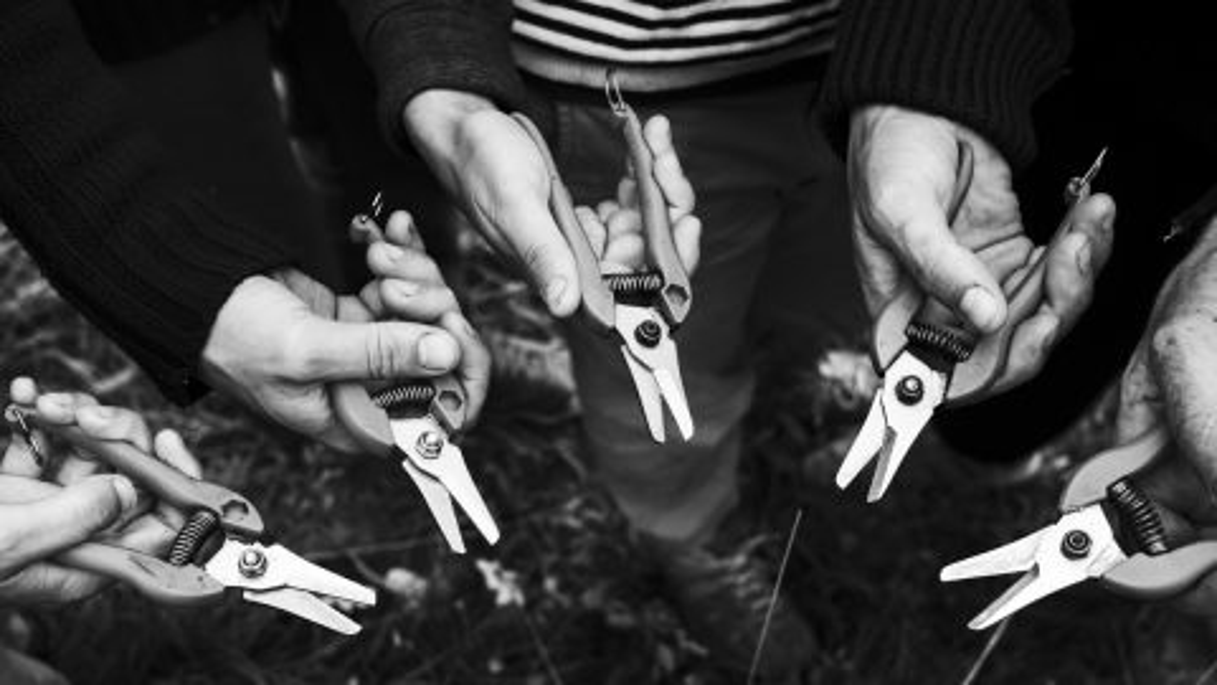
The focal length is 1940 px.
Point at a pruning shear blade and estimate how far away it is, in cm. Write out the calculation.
Position in the image: (1043, 561)
Edge pixels: (941, 579), (1114, 534)
Span in pixels = √((1114 − 941)² + (579 − 534)²) = 179 px
Real span ≈ 7.3 cm
Depth = focal length × real span / span in pixels = 1940 × 7.3 / 179 = 79.1 cm
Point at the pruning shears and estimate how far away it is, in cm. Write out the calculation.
Position in the image: (637, 290)
Edge pixels: (607, 74), (683, 437)
Span in pixels = √((683 − 607)² + (437 − 74)²) = 371 px
Real span ≈ 15.8 cm
Depth = focal length × real span / span in pixels = 1940 × 15.8 / 371 = 82.6 cm
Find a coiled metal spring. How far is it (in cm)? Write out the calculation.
Position in the image: (939, 341)
Edge pixels: (906, 328), (969, 353)
Span in pixels = √((969 − 906)² + (353 − 328)²) = 68 px
Real span ≈ 2.9 cm
Depth = focal length × real span / span in pixels = 1940 × 2.9 / 68 = 82.7 cm
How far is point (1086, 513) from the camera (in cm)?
79.3
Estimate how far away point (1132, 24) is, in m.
0.877
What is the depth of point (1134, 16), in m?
0.874
